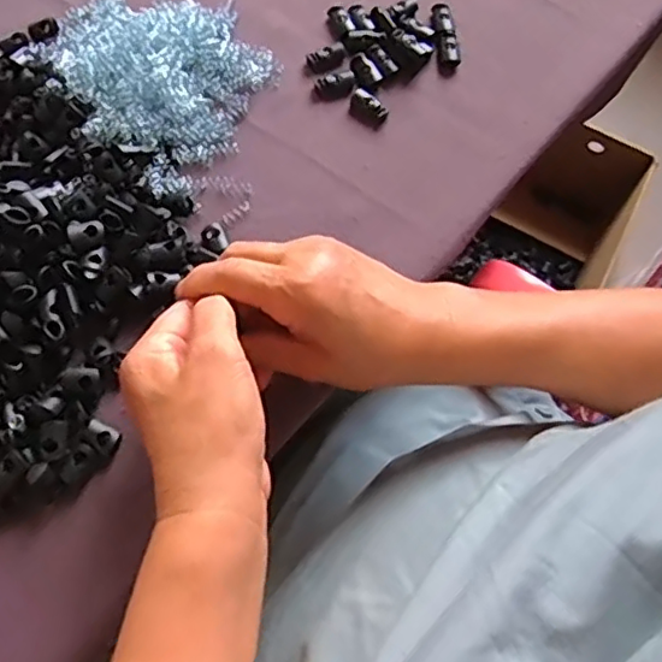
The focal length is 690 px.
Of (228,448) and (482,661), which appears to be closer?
(482,661)

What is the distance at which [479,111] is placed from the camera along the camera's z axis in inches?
18.57

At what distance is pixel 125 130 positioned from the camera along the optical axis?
0.427 metres

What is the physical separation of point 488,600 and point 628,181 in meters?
0.812

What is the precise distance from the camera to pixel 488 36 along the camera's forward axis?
1.617ft

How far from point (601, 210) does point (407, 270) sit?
0.662 m

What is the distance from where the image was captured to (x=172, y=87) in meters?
0.441

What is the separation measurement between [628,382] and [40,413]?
30.9cm

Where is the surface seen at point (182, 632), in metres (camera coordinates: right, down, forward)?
(-0.056, 0.110, 0.280)

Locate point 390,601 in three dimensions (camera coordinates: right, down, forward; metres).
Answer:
(0.025, 0.113, 0.319)

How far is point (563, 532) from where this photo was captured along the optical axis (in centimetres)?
26.0

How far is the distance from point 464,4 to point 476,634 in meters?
0.439

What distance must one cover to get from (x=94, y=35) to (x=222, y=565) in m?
0.364

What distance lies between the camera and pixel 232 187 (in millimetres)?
442

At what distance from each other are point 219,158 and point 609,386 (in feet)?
0.898

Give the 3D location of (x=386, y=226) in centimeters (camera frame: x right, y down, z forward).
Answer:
(3.6, -6.9, 44.3)

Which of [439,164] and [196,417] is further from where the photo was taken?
[439,164]

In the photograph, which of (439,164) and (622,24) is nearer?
(439,164)

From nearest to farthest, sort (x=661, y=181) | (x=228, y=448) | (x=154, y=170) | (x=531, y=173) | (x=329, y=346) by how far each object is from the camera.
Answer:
(x=228, y=448)
(x=329, y=346)
(x=154, y=170)
(x=531, y=173)
(x=661, y=181)

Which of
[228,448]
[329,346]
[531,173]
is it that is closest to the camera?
[228,448]

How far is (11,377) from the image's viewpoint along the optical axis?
38.1 centimetres

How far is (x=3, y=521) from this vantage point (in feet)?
1.237

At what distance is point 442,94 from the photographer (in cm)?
47.8
